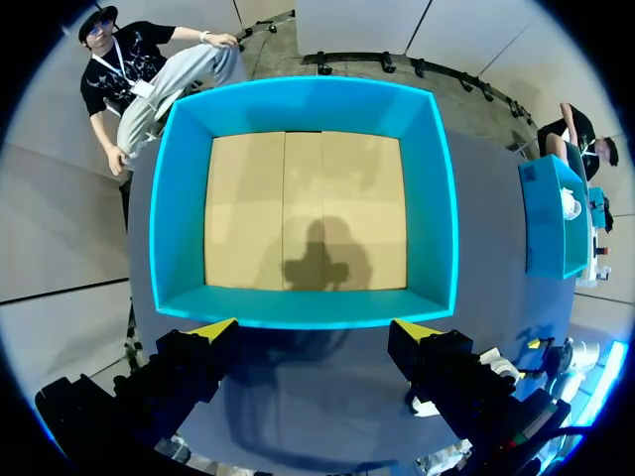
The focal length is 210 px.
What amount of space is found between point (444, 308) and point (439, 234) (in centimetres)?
9.4

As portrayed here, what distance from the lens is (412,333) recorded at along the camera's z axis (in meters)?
0.079

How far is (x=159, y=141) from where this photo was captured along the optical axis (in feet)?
1.116

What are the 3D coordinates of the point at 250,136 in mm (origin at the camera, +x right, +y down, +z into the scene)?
(-119, -195, 336)

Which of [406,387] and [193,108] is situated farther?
[406,387]

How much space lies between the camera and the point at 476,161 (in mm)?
347

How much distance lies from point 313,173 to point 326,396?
0.430 meters

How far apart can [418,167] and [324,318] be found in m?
0.257

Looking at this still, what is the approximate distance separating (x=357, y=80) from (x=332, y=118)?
0.316 ft

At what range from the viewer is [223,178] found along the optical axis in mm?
336

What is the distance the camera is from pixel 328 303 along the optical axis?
26.9 centimetres

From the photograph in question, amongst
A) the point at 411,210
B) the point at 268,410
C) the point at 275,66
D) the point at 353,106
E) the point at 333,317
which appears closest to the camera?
the point at 333,317

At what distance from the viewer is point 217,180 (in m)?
0.336

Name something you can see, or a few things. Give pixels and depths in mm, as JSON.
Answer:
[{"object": "brown cardboard floor", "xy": [308, 208], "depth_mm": 339}]

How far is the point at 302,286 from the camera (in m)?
0.338

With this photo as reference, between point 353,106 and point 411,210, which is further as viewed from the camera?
point 411,210

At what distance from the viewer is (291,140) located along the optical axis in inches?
13.30

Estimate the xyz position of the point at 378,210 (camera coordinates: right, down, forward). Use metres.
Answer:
(0.106, -0.054, 0.340)
